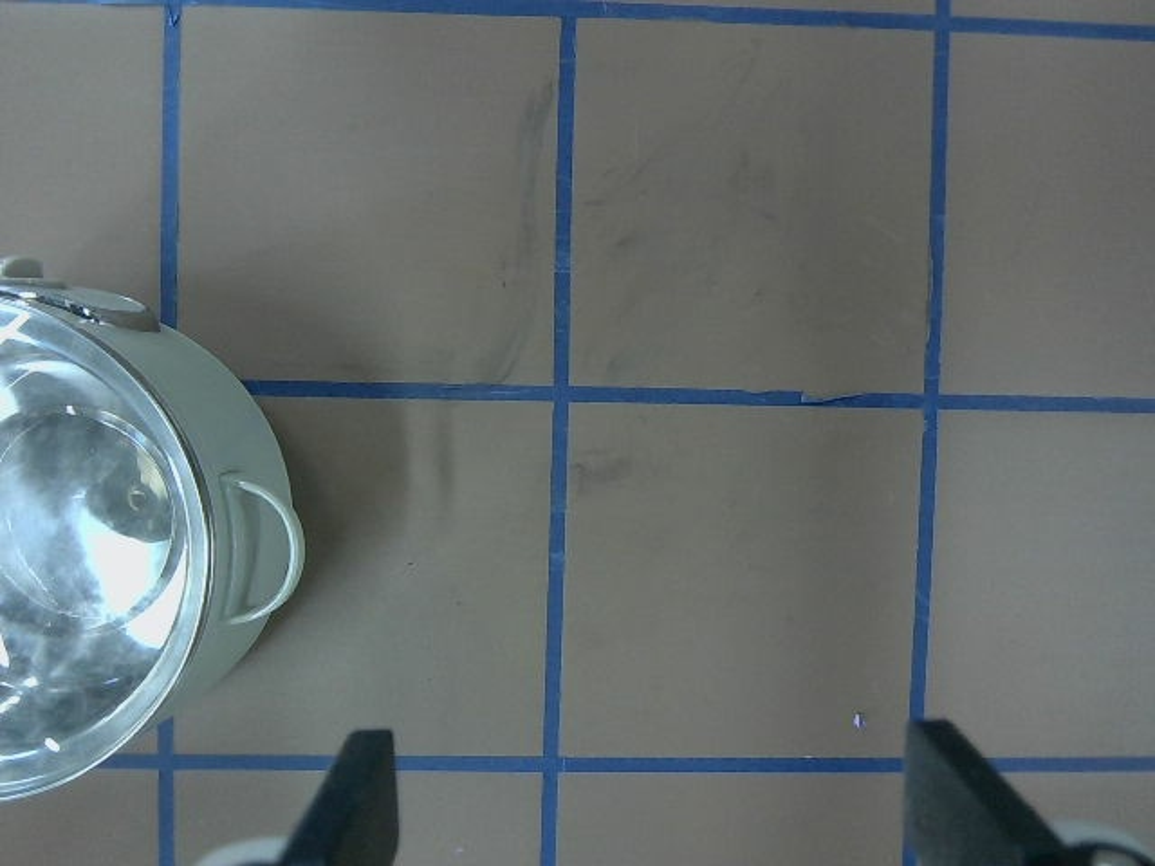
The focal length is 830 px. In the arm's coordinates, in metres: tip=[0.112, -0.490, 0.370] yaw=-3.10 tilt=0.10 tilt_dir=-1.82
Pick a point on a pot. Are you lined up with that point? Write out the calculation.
Pot: pixel (154, 542)
Spot straight below the gripper: (586, 527)
Gap right in the picture ≈ -0.246 m
Gap up in the picture ≈ 0.003 m
Picture right, in the arm's axes = (cos(yaw), sin(yaw)) = (cos(-3.10), sin(-3.10)) = (-0.999, -0.042)
Picture up, in the arm's axes = (-sin(yaw), cos(yaw)) = (0.042, -0.999)
Move = gap right * picture right + gap up * picture up = -0.246 * (-0.999, -0.042) + 0.003 * (0.042, -0.999) = (0.246, 0.007) m
Goal = tip + move = (0.112, -0.490) + (0.246, 0.007) = (0.358, -0.483) m
Length of the move = sqrt(0.246^2 + 0.007^2) = 0.246 m
Lined up (within 0.02 m)? 0.246 >= 0.02, so no
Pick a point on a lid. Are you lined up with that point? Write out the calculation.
Lid: pixel (101, 509)
Spot straight below the gripper: (586, 527)
Gap right in the picture ≈ -0.273 m
Gap up in the picture ≈ 0.022 m
Picture right, in the arm's axes = (cos(yaw), sin(yaw)) = (cos(-3.10), sin(-3.10)) = (-0.999, -0.042)
Picture up, in the arm's axes = (-sin(yaw), cos(yaw)) = (0.042, -0.999)
Move = gap right * picture right + gap up * picture up = -0.273 * (-0.999, -0.042) + 0.022 * (0.042, -0.999) = (0.274, -0.011) m
Goal = tip + move = (0.112, -0.490) + (0.274, -0.011) = (0.386, -0.501) m
Length of the move = sqrt(0.274^2 + (-0.011)^2) = 0.274 m
Lined up (within 0.02 m)? 0.274 >= 0.02, so no
